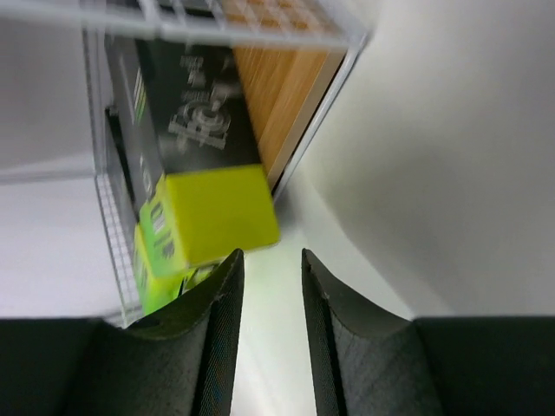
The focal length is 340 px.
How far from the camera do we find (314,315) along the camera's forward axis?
10.0cm

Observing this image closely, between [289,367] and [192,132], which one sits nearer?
[192,132]

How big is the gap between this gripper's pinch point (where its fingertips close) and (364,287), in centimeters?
4.6

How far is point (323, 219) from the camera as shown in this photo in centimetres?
17.4

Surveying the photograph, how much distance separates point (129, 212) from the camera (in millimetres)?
289

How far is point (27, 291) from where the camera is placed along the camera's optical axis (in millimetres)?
523

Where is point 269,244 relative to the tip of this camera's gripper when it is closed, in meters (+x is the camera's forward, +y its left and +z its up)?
(0.031, 0.002, 0.002)

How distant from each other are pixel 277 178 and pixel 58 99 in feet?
0.780

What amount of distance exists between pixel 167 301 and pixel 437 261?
0.234 metres

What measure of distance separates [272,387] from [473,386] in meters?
0.259

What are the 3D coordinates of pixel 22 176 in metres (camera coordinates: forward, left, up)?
(0.353, 0.267, 0.034)

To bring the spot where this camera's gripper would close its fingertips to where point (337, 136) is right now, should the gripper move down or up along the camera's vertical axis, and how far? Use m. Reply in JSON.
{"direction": "up", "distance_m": 0.054}

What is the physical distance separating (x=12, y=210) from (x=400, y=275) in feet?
1.409

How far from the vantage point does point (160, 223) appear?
0.624ft

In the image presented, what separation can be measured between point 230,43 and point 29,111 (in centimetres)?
22.0

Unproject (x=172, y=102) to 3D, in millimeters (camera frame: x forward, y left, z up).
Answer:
(171, 53, 54)

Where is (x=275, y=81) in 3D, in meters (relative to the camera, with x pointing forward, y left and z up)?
(0.166, 0.000, 0.062)

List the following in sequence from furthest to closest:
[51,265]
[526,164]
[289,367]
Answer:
[51,265], [289,367], [526,164]

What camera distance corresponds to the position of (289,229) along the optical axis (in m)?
0.202

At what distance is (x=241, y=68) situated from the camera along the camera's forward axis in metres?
0.191

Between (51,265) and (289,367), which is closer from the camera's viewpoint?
(289,367)

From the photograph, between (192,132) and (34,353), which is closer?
(34,353)

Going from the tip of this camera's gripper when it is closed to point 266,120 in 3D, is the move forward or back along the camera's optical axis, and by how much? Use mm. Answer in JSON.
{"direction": "forward", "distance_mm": 29}

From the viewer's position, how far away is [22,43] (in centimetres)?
25.4

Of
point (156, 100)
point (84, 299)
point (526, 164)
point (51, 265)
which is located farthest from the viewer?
point (84, 299)

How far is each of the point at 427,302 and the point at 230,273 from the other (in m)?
0.075

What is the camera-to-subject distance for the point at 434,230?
0.396 ft
